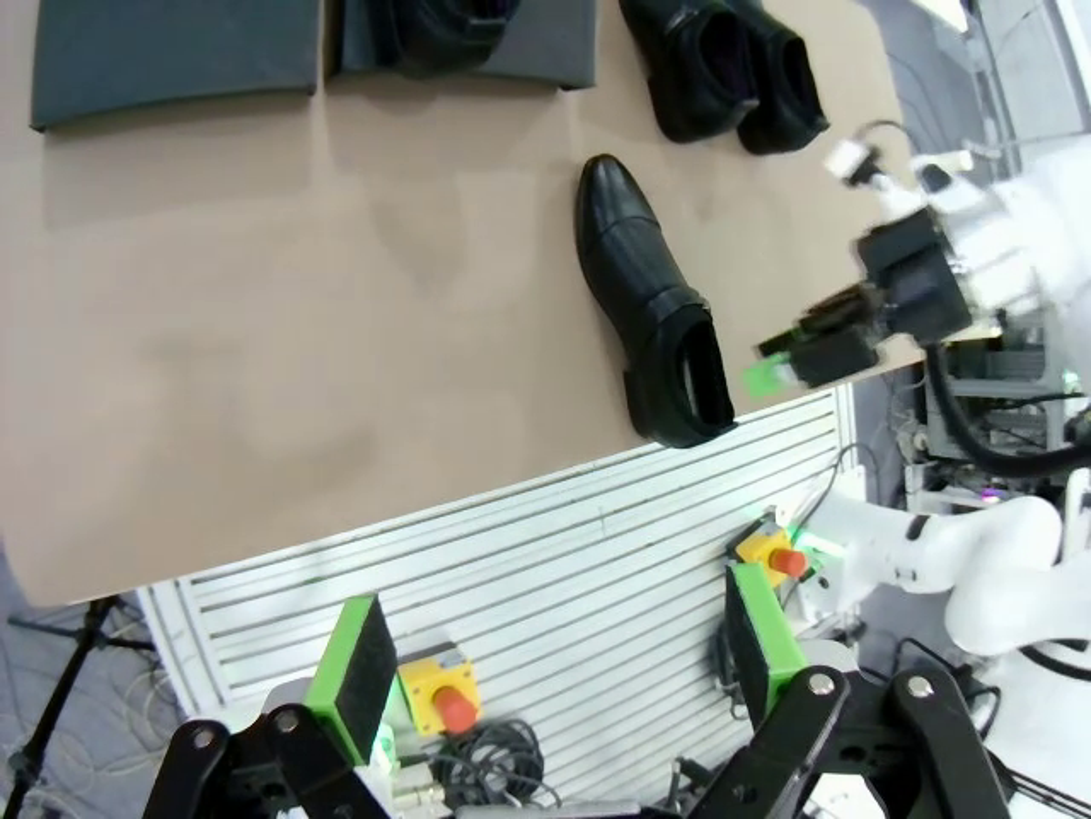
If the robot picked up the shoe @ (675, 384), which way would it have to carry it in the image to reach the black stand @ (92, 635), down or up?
Down.
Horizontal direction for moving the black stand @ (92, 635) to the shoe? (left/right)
Right.
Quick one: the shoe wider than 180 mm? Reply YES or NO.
NO.
